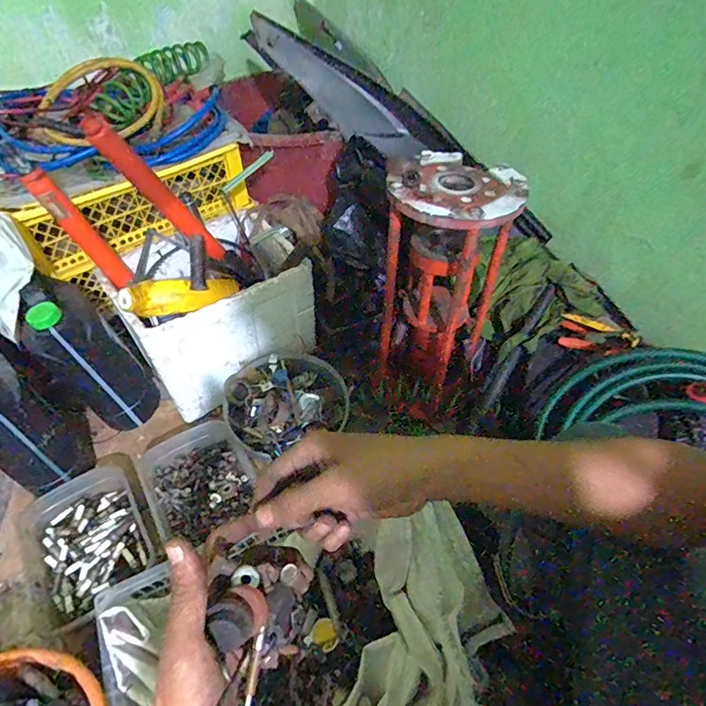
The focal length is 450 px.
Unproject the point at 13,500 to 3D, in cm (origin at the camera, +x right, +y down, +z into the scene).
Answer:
(-61.2, 26.5, 82.0)

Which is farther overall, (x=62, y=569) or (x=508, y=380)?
(x=508, y=380)

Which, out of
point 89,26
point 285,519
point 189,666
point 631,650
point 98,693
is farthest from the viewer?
point 89,26

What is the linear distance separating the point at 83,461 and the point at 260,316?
15.84 inches

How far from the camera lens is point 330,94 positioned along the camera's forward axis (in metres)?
0.91

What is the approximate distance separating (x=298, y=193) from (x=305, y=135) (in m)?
0.12

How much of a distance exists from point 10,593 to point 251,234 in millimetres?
740

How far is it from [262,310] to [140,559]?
18.18 inches

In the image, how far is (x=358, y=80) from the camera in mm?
897

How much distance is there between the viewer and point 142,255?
0.87 meters

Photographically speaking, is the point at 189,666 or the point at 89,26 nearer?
the point at 189,666

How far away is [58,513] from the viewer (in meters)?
0.78

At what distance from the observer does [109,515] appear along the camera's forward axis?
2.542 ft

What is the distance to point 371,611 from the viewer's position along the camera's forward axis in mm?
669

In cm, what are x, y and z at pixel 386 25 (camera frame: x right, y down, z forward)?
(6.9, -67.2, 93.4)

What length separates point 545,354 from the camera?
84.6 cm

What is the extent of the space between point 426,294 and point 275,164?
47.5 centimetres

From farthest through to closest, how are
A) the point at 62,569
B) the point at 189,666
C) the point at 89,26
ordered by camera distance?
the point at 89,26 > the point at 62,569 > the point at 189,666

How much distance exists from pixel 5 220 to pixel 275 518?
662mm

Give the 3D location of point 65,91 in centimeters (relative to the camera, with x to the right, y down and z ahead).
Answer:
(-50.6, -46.1, 80.0)

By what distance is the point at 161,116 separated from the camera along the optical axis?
796mm

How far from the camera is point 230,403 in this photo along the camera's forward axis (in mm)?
851

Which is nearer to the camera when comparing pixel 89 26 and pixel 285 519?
pixel 285 519
